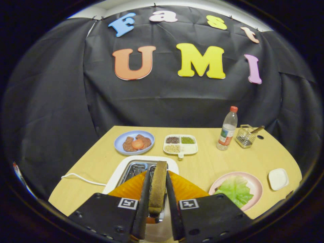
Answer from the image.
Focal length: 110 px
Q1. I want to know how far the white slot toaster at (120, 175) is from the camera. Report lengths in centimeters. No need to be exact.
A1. 16

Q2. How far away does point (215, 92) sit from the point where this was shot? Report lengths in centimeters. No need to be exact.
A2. 71

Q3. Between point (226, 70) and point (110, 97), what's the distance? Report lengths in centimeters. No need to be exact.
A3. 90

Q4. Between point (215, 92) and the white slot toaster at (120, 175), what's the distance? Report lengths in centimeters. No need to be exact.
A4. 80

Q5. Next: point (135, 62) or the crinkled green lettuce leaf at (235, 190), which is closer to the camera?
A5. crinkled green lettuce leaf at (235, 190)

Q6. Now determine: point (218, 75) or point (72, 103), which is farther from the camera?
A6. point (218, 75)

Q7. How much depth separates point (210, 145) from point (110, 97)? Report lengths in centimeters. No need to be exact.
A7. 20

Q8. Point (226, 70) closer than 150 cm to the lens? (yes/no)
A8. Yes.

